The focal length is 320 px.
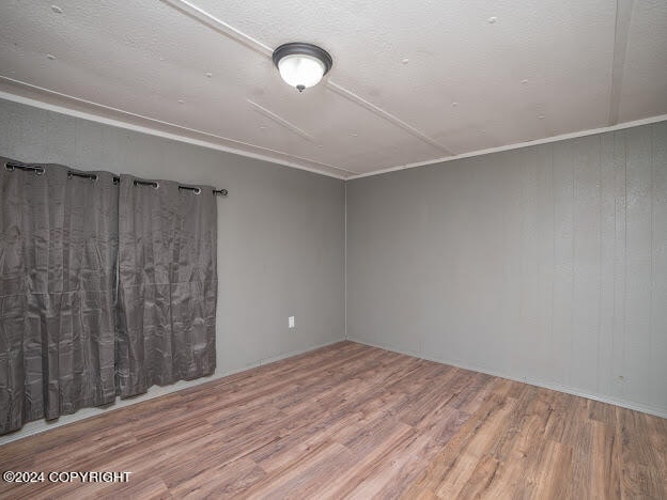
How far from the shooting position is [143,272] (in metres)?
2.74

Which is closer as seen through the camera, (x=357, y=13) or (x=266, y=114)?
(x=357, y=13)

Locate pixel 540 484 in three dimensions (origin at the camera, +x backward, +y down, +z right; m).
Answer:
(-1.83, 1.33, 1.18)

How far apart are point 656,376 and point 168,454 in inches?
147

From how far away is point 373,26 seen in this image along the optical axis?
1529 mm

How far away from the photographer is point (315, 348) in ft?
14.1

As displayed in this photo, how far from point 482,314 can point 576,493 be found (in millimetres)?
1880

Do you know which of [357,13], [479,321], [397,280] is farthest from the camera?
[397,280]

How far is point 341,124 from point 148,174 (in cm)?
176

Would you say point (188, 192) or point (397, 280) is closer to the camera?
point (188, 192)

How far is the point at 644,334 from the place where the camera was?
2662 mm

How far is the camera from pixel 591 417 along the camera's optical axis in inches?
101

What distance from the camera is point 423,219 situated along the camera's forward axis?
3.96 metres

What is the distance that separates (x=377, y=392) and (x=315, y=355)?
1242mm

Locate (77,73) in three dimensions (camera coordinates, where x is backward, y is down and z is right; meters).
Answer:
(-1.95, -1.07, -1.55)

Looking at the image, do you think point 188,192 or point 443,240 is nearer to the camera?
point 188,192

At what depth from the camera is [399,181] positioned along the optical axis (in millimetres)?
4181

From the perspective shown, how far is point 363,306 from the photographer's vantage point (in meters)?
4.56

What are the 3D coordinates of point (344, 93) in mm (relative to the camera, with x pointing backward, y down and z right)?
(-2197, -1070, 77)

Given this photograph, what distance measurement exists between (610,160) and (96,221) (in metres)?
4.30

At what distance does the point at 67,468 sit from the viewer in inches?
77.2

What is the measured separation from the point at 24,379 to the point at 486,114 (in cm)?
389

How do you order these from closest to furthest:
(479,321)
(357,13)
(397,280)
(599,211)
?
(357,13), (599,211), (479,321), (397,280)
